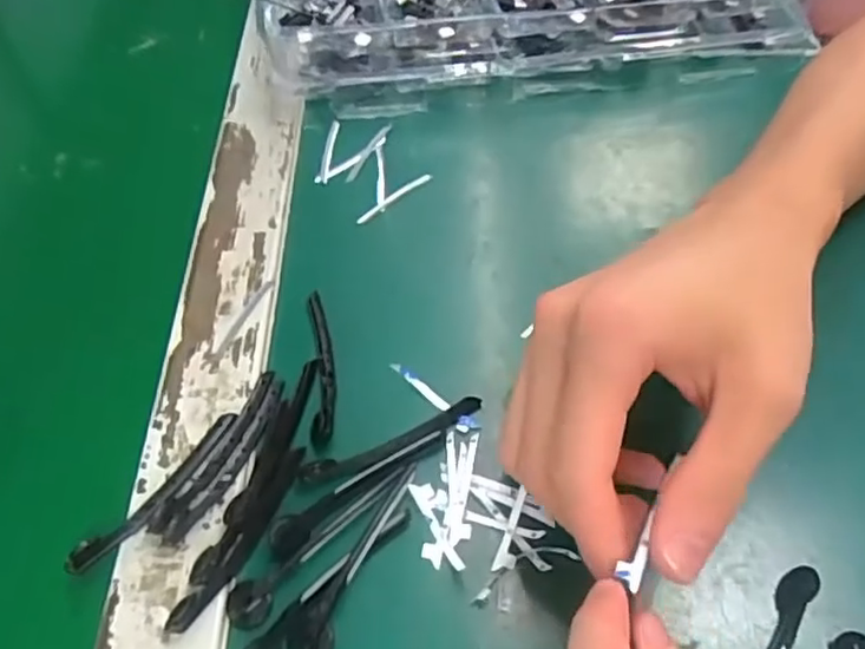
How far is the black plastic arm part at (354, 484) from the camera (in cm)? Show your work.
Edges: (270, 553), (478, 398)
Actual size ~ 9.6 cm
Size in pixels = sqrt((478 - 270)**2 + (553 - 398)**2) = 259 px
Focal length ~ 740 px
Depth = focal length * actual size / size in pixels = 740 * 9.6 / 259 = 27.4 cm
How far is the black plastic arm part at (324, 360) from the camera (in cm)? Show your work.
Edges: (318, 291), (323, 450)
Actual size ~ 6.4 cm
Size in pixels = sqrt((323 - 318)**2 + (450 - 291)**2) = 159 px
Depth = focal length * actual size / size in pixels = 740 * 6.4 / 159 = 29.8 cm
